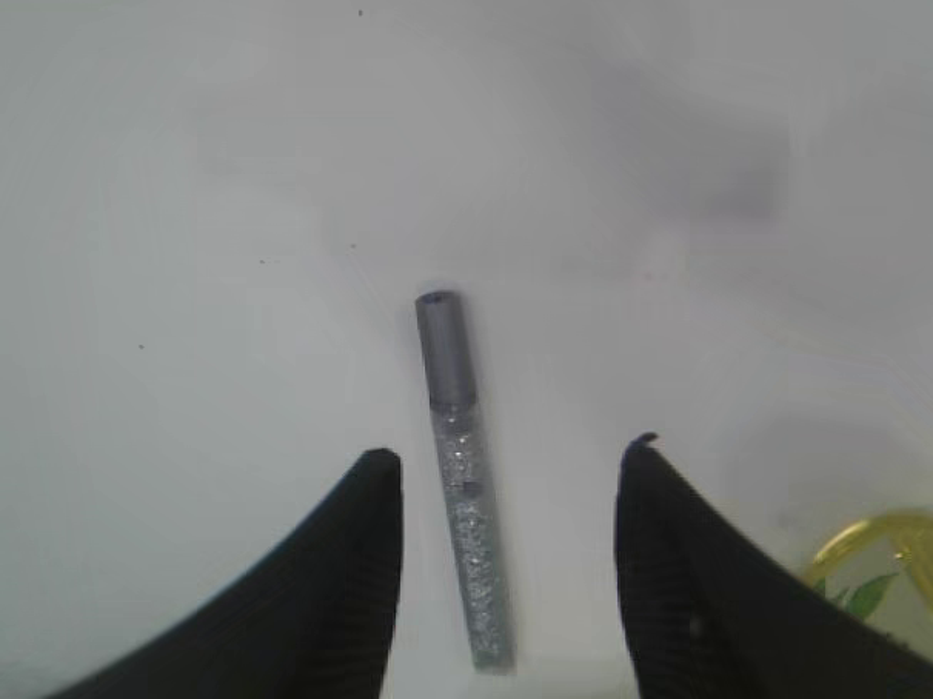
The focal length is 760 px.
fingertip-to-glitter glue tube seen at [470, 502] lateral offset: Left by 0.01 metres
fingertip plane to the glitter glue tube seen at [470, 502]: 0.09 metres
